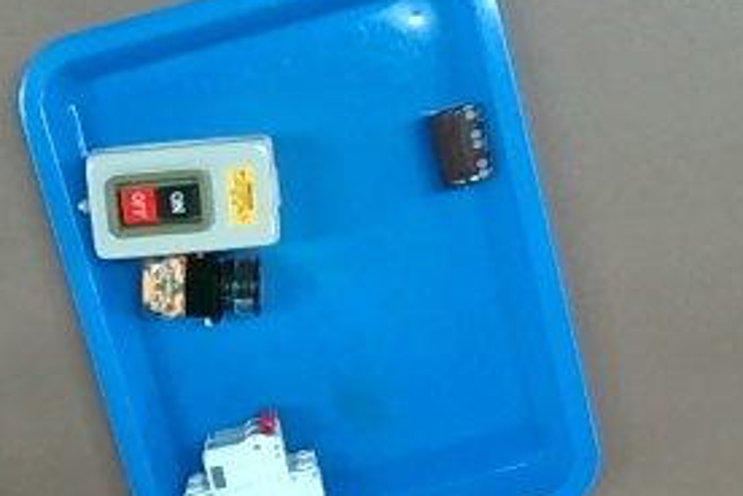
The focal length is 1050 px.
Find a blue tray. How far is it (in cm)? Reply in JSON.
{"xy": [413, 354], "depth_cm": 61.2}
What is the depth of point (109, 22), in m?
0.586
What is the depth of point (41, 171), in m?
0.571
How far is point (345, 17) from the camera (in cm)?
58.2
